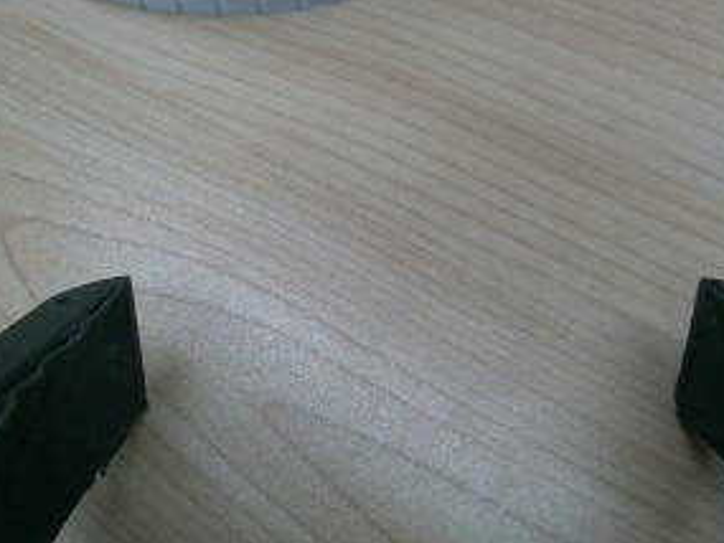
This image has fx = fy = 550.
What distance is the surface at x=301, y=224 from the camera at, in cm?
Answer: 11.1 cm
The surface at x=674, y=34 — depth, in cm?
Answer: 13.5 cm
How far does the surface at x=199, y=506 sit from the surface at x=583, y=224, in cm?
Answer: 8.8 cm
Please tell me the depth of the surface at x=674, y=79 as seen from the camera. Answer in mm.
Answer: 128 mm
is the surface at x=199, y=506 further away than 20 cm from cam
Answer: no
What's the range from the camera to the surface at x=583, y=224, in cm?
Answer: 11.1 cm
